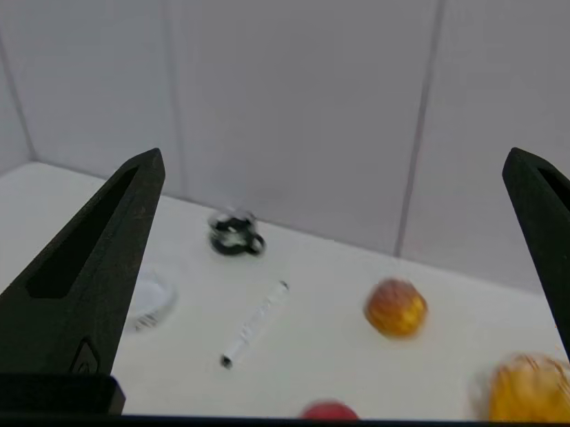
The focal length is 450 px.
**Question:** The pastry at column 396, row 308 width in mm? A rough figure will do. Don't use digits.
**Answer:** Seventy-six millimetres.

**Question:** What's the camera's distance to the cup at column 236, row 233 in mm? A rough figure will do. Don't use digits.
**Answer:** Six hundred ninety-two millimetres.

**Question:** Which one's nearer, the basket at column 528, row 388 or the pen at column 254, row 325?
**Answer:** The basket.

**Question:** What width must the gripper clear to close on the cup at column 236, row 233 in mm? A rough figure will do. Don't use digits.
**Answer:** Seventy-eight millimetres.

